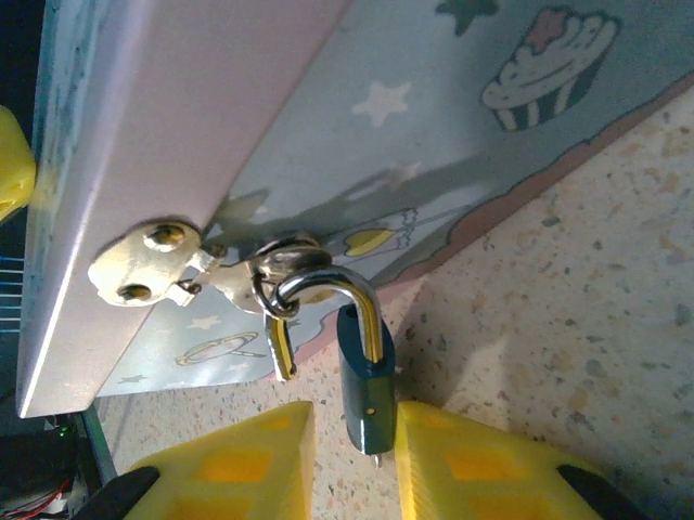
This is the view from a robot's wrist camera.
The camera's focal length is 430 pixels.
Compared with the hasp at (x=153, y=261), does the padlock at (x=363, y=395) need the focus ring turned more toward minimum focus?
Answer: No.
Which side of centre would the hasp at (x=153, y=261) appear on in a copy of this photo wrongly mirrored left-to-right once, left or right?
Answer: Right.
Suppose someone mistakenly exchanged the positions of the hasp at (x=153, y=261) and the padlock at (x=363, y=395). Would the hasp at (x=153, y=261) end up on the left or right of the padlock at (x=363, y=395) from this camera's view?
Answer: Right.
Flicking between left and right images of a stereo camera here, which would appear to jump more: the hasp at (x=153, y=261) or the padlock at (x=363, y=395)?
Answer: The hasp.
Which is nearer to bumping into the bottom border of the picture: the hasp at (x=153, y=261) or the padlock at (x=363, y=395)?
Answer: The padlock.
